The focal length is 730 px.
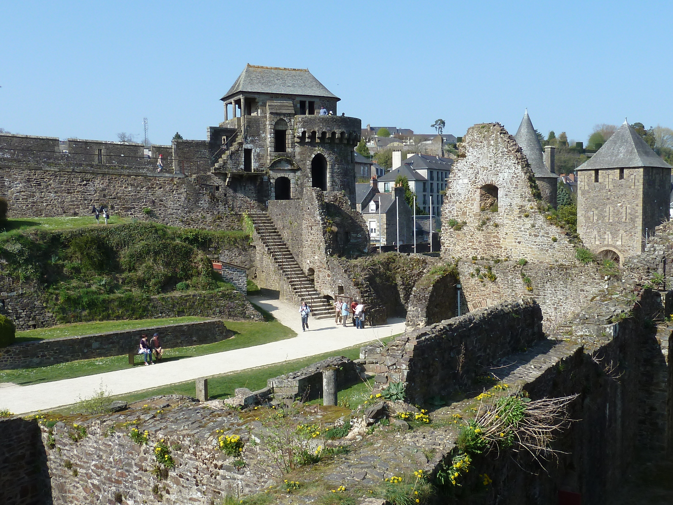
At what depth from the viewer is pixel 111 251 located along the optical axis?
84.7 ft

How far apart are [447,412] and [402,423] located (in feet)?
2.20

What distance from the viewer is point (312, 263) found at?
2999cm

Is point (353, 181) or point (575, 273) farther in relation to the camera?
point (353, 181)

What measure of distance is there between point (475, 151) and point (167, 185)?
60.6 ft

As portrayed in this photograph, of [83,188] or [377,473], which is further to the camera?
[83,188]

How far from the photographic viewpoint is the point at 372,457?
241 inches

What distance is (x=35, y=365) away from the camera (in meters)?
19.3

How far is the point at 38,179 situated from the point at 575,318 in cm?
2503

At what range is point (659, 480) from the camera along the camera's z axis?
12.4m

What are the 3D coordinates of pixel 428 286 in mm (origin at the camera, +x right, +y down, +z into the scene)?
(2407, 902, 18829)

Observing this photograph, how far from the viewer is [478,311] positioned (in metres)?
9.62

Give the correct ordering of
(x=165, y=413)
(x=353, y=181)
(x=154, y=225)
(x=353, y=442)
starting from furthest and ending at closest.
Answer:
(x=353, y=181)
(x=154, y=225)
(x=165, y=413)
(x=353, y=442)

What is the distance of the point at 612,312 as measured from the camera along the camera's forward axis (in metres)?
11.7

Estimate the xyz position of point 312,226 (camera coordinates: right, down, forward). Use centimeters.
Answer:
(-101, -106, 3020)

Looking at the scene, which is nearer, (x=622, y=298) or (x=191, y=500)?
(x=191, y=500)

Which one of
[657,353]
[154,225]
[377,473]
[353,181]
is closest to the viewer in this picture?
[377,473]

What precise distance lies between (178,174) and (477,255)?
18834mm

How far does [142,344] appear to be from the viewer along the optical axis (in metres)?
19.7

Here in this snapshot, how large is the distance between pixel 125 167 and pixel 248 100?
7.08 metres

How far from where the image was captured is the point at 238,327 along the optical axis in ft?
80.6

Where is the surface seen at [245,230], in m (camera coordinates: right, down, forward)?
(-4.09, -0.96, 32.80)

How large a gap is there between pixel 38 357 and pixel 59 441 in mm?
12121
